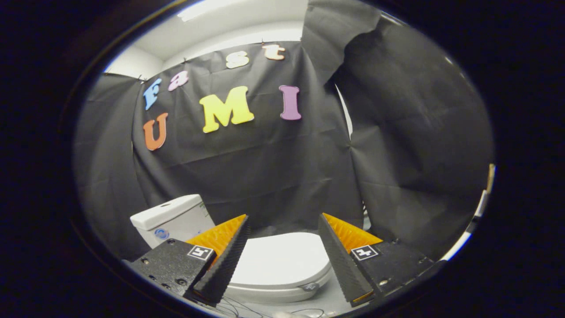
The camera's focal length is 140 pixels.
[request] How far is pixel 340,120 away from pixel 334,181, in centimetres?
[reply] ~52.3 centimetres.
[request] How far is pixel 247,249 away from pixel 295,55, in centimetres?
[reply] ~158.6 centimetres.
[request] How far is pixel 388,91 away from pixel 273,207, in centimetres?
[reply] ~115.0 centimetres.
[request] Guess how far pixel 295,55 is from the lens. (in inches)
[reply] ~35.5 inches.
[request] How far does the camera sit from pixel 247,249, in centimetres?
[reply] ~49.2 centimetres.
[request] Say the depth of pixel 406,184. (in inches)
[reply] ~18.3 inches.
